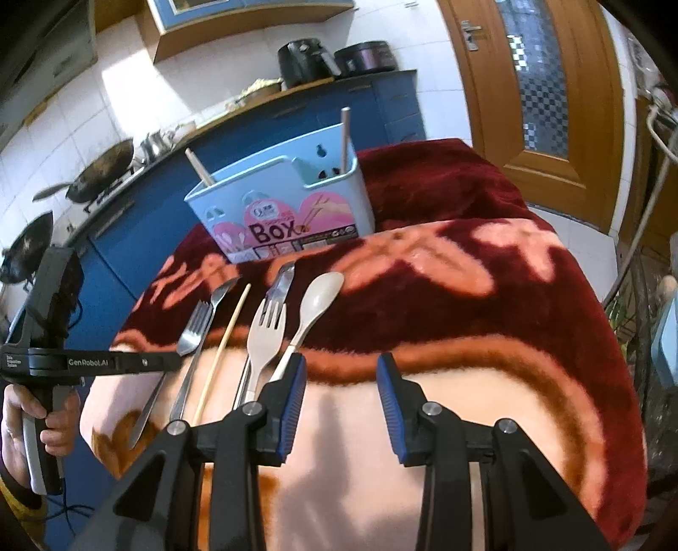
How far away does the spot at (x=443, y=398) sit from the point where this was shot in millimetres?

roughly 125 mm

Of the two, the spot at (x=338, y=309) and the spot at (x=256, y=208), which is closest to the camera?

the spot at (x=338, y=309)

How far is the spot at (x=338, y=309) to the spot at (x=548, y=200) in millimetres?

roughly 1451 mm

Estimate depth: the spot at (x=136, y=383). [millimetres]

roughly 209 mm

What's the distance from my viewpoint to the spot at (x=504, y=480) in millimetres?

roughly 45 mm

